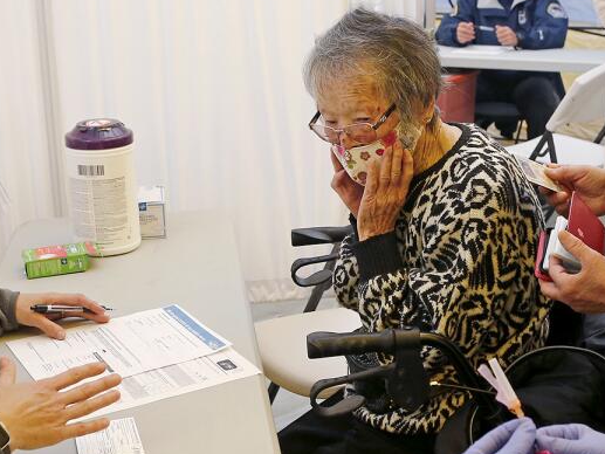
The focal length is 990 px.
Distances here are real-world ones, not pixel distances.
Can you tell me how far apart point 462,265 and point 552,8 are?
4.40 meters

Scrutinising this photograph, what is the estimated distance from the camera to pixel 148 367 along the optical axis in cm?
181

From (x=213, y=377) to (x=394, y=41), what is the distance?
76 centimetres

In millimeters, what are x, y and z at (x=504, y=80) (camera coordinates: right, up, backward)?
(1222, 884, -5922)

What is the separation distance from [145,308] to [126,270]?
0.85ft

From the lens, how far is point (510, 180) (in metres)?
1.94

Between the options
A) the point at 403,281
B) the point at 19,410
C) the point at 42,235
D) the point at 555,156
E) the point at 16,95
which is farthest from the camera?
the point at 555,156

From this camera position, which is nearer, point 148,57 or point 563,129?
point 148,57

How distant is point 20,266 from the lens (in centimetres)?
239

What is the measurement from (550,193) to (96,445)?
1181 millimetres

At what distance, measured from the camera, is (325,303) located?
160 inches

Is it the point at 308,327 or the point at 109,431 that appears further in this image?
the point at 308,327

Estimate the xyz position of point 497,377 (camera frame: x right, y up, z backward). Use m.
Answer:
(0.30, -0.23, -1.51)

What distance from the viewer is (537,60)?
5.20 meters

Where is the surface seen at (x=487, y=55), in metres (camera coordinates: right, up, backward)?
(1.00, 0.92, -5.30)

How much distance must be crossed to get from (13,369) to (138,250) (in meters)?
0.91

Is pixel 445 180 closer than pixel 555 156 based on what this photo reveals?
Yes

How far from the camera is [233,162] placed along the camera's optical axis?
11.2 feet

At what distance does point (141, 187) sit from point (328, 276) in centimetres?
59

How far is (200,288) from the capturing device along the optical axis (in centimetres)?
222

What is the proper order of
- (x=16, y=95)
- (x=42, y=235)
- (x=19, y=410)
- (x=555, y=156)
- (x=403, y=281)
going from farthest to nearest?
(x=555, y=156) > (x=16, y=95) > (x=42, y=235) > (x=403, y=281) > (x=19, y=410)

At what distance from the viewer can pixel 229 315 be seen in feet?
6.74

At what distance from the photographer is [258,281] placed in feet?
11.6
